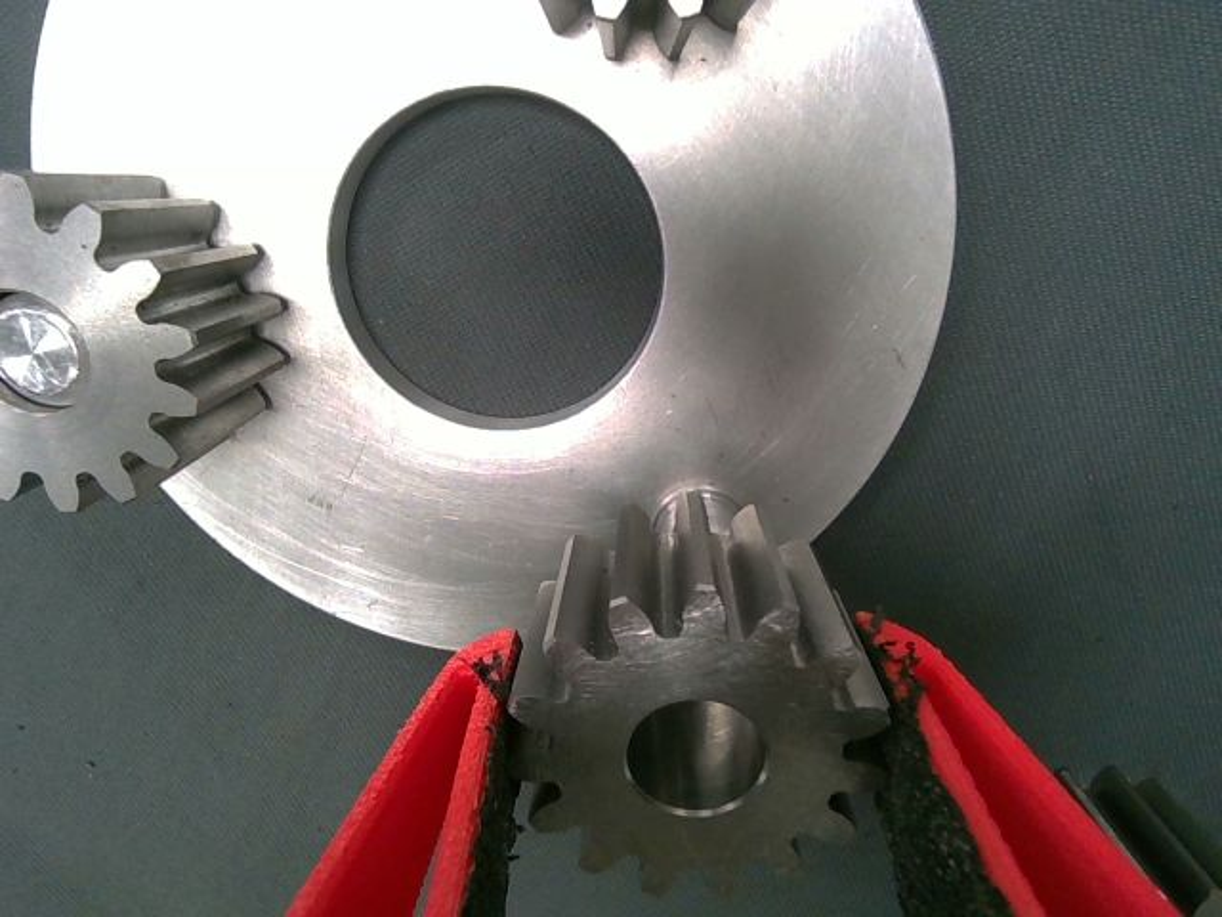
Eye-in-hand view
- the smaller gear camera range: 0.085 m.
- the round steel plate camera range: 0.112 m.
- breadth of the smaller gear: 0.038 m.
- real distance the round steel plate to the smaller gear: 0.064 m.
